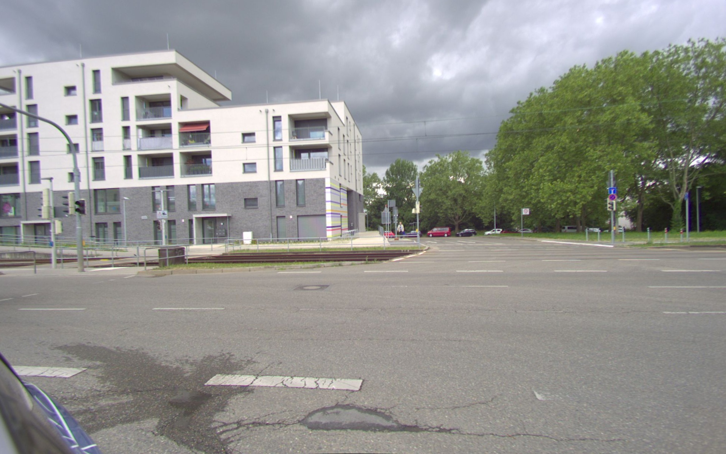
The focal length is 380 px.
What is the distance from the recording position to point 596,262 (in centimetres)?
1332

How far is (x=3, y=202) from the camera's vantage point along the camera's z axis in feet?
139

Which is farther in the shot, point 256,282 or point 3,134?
point 3,134

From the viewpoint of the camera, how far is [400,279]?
10354 millimetres

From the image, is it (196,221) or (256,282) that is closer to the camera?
(256,282)

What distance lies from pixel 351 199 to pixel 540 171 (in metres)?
24.0

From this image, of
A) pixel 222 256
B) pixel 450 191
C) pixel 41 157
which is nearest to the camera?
pixel 222 256

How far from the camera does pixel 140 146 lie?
125 ft

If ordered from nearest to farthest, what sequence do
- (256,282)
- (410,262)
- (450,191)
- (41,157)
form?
(256,282) < (410,262) < (41,157) < (450,191)

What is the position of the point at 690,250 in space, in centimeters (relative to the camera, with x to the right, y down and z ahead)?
(1561, 111, 1767)

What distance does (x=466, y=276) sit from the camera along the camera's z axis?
34.0 feet

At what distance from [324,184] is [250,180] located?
7399 millimetres

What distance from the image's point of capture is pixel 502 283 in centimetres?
911

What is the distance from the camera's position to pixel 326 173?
3562 cm

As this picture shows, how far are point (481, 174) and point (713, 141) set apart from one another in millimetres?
41192

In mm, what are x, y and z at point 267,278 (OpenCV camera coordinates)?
(-2650, 1517, 11151)

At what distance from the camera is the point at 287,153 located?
118ft

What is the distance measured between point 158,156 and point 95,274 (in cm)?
2969

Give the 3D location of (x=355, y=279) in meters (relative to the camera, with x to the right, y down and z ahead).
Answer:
(-0.06, 1.43, 10.38)

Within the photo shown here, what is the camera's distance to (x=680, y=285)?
8.19 m

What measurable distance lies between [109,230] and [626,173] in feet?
165

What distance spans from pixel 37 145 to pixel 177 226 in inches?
692
